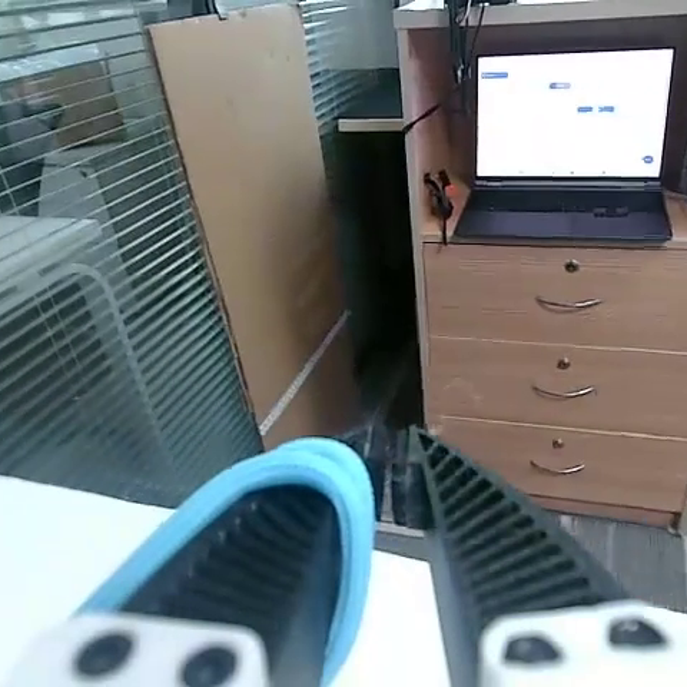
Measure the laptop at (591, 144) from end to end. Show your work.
True size ≈ 36.2 cm
Endpoints: (476, 143), (662, 145)
Apparent size = sqrt((662 - 476)^2 + (145 - 143)^2) = 186 px
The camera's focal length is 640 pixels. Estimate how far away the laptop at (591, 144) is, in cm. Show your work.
Depth = focal length * true size / apparent size = 640 * 36.2 / 186 = 124.6 cm
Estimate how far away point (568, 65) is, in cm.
121.0
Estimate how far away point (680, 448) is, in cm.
130.9
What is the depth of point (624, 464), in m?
1.353
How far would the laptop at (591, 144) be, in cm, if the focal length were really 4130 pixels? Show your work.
Depth = focal length * true size / apparent size = 4130 * 36.2 / 186 = 803.8 cm
